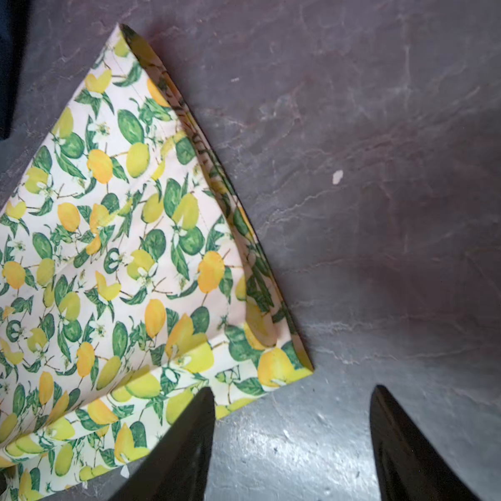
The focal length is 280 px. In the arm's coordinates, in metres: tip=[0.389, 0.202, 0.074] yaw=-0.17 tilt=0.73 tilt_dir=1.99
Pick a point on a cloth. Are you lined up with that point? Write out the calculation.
Cloth: pixel (113, 303)
Going straight down, the gripper lands at: (335, 360)
Gap right in the picture ≈ -0.160 m
Gap up in the picture ≈ 0.024 m
Picture right, in the arm's axes = (cos(yaw), sin(yaw)) = (cos(-0.17), sin(-0.17)) = (0.986, -0.169)
Picture up, in the arm's axes = (-sin(yaw), cos(yaw)) = (0.169, 0.986)
Move = gap right · picture right + gap up · picture up = -0.160 · (0.986, -0.169) + 0.024 · (0.169, 0.986) = (-0.154, 0.051) m
New position = tip + move = (0.389, 0.202) + (-0.154, 0.051) = (0.235, 0.253) m
Distance to move = √((-0.154)² + 0.051²) = 0.162 m
Lined up (within 0.02 m)? 0.162 ≥ 0.02, so no
